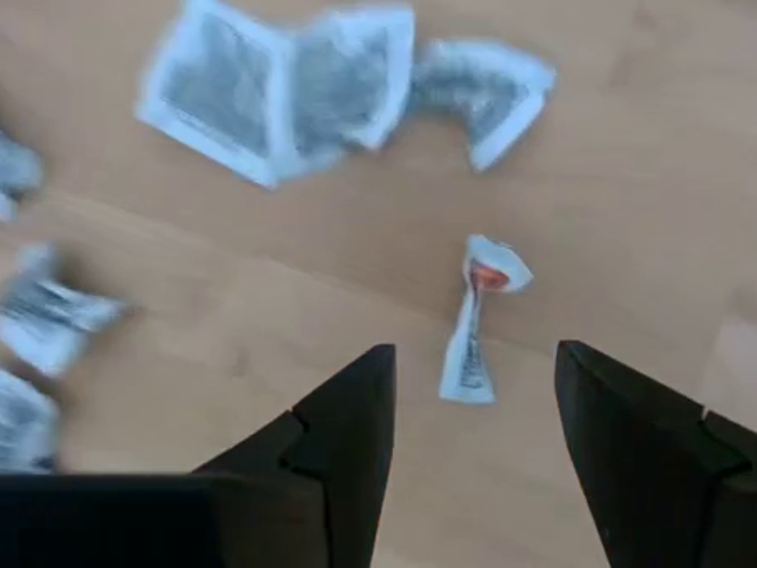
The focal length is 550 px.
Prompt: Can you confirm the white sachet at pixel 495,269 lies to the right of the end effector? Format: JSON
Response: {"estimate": true}

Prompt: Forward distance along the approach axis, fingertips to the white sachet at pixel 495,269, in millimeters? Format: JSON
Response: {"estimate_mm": 82}

